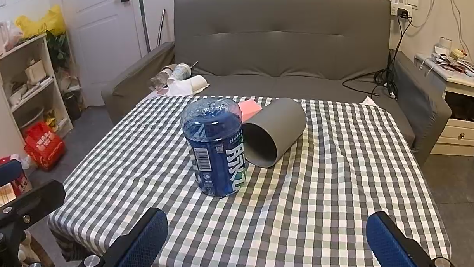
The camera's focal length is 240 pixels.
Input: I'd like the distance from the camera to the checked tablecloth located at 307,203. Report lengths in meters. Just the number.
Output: 0.287
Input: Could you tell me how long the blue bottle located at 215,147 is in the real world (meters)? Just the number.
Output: 0.124
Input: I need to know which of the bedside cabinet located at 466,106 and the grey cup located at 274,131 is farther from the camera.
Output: bedside cabinet
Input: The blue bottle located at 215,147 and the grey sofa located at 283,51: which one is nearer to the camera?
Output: blue bottle
